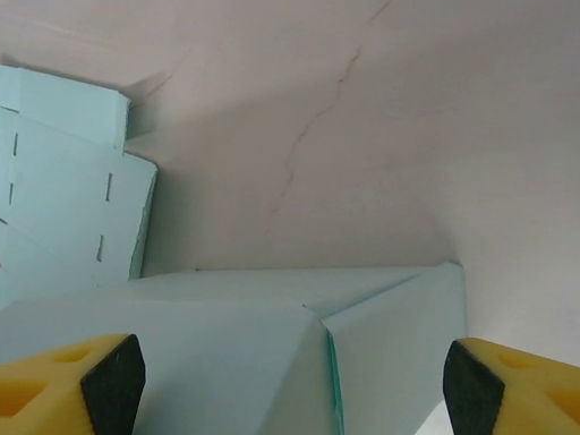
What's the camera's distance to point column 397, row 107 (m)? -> 0.186
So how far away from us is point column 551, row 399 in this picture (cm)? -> 7.0
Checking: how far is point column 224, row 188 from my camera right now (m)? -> 0.245
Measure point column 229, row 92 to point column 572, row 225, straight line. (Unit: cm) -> 17.2
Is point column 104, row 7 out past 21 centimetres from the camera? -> Yes.
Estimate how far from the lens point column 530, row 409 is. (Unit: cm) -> 6.5
